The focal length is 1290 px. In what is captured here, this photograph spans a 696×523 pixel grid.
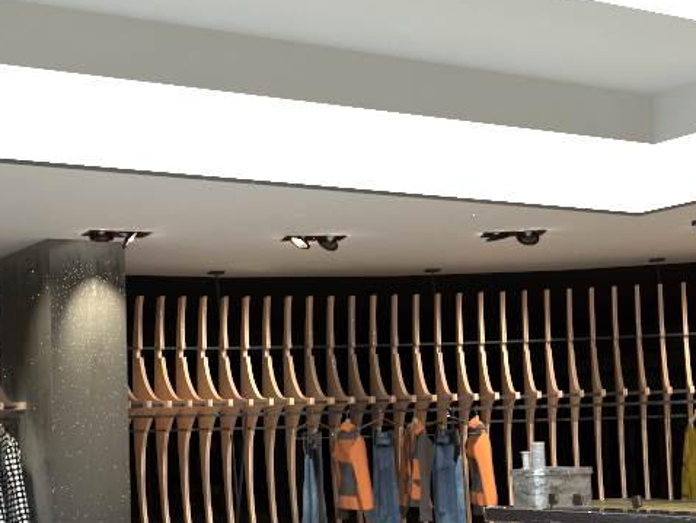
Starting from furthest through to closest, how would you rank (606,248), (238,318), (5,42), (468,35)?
(238,318) > (606,248) > (468,35) > (5,42)

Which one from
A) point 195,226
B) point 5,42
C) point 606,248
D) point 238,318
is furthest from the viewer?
point 238,318

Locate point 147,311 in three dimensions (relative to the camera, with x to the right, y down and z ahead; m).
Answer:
(-2.57, 0.63, 16.46)

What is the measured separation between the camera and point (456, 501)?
11223 mm

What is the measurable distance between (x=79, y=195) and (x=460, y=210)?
2746 mm

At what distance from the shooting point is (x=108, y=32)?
4700 millimetres

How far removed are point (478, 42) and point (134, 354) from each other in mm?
6773

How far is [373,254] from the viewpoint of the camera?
36.9 feet

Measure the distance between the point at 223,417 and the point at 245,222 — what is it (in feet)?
9.49

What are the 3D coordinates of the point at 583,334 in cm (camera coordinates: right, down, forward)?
(409, 129, 2306)

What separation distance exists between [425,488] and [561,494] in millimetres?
3050

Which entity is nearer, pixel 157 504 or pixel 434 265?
pixel 434 265

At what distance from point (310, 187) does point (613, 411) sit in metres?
17.1

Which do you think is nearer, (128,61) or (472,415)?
(128,61)

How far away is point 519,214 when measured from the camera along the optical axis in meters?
9.56

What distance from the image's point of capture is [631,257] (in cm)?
1214

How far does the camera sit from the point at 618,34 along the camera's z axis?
531 centimetres

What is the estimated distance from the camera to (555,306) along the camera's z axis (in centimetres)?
1796

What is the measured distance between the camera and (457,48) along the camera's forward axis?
5383 millimetres

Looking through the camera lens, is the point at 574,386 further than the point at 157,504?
No

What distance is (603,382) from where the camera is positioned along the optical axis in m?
23.3

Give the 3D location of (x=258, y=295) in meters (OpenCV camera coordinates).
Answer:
(-1.05, 0.39, 15.14)

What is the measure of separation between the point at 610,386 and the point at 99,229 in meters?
15.4
